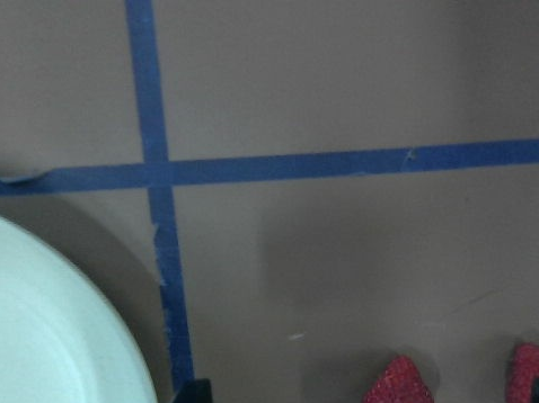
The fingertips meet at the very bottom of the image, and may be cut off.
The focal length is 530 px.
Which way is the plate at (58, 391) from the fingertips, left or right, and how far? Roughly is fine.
Left 5 inches.
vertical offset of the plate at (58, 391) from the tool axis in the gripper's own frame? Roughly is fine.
Down 1 inch.
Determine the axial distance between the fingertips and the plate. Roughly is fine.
2 inches.
